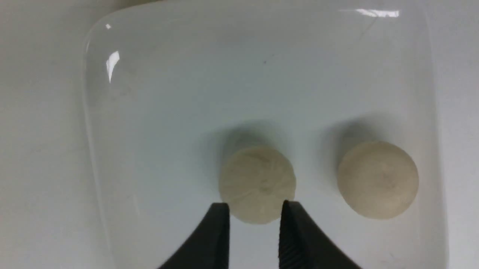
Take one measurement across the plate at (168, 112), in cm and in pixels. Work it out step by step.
True size ≈ 26.1 cm
Opposite edges: (89, 134), (437, 134)
Apparent size = 437 − 89 = 348 px
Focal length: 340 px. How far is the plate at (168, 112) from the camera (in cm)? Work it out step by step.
Distance = focal length × true size / apparent size = 340 × 26.1 / 348 = 25.5 cm
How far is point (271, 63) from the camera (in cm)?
24.6
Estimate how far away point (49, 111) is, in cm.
24.2
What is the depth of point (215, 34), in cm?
24.1
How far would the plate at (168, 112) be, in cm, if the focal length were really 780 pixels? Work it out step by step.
Distance = focal length × true size / apparent size = 780 × 26.1 / 348 = 58.5 cm
